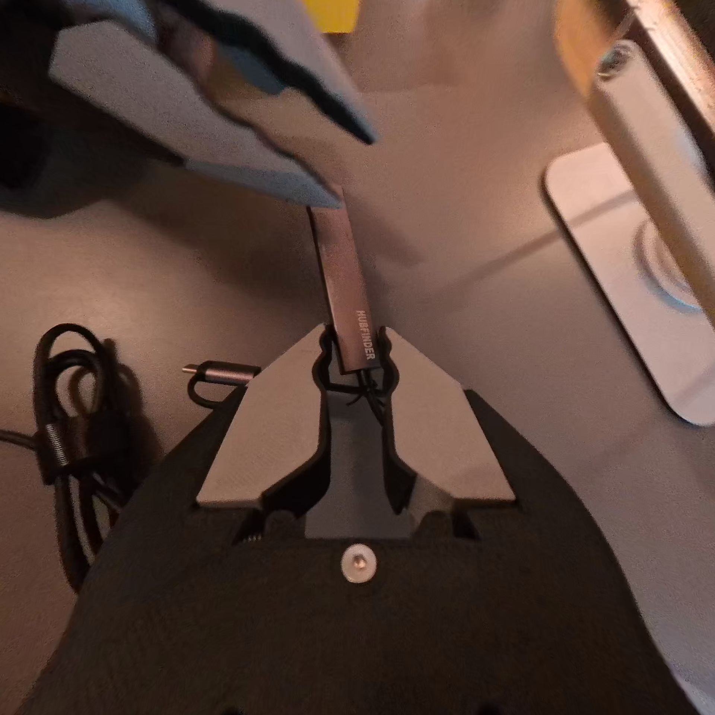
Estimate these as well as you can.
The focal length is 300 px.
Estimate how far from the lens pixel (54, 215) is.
Approximately 17.5 centimetres
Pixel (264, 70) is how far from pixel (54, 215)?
Approximately 14.8 centimetres
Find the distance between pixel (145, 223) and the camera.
Approximately 18.2 centimetres
